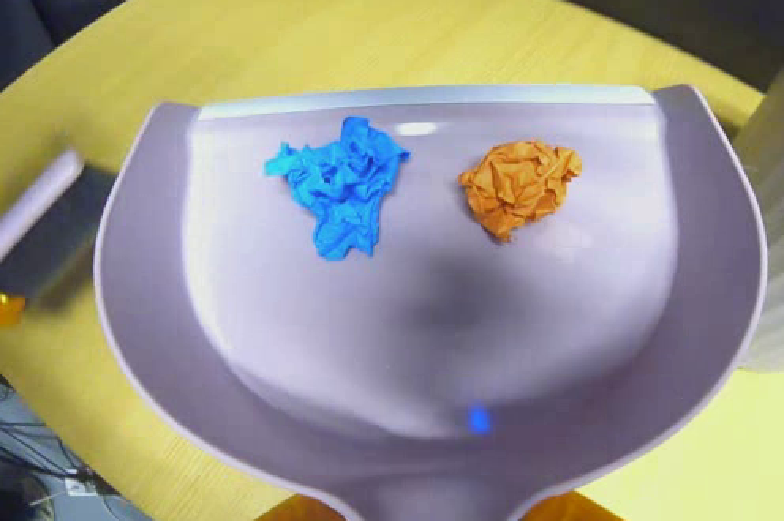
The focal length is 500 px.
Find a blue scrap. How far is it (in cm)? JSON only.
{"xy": [342, 174], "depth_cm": 16.0}
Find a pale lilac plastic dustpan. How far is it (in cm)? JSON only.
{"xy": [425, 379], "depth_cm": 14.1}
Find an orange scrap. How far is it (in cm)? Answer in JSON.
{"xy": [511, 201], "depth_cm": 15.4}
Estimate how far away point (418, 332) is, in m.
0.146
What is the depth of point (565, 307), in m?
0.147
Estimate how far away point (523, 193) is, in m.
0.155
